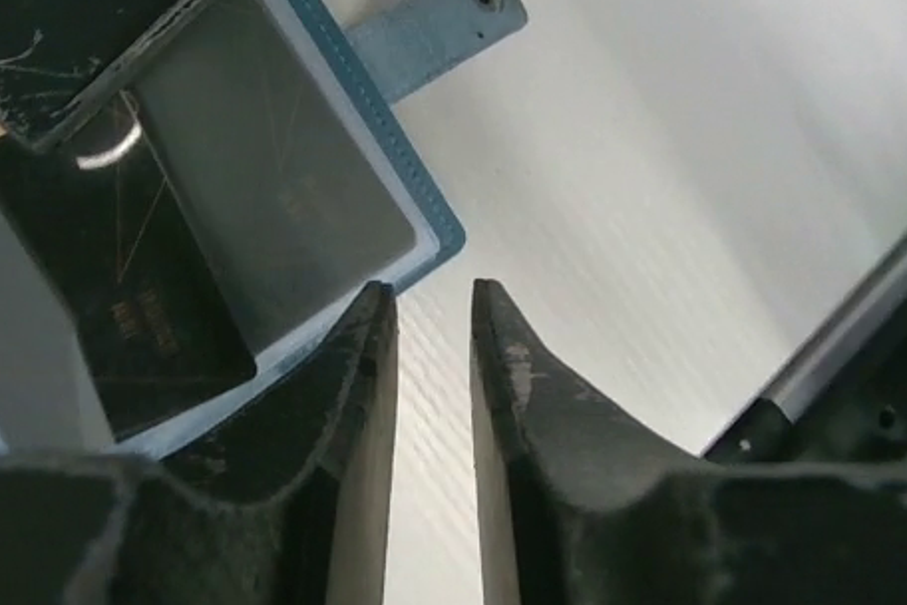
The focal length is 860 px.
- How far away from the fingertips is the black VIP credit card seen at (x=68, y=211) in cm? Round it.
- 9cm
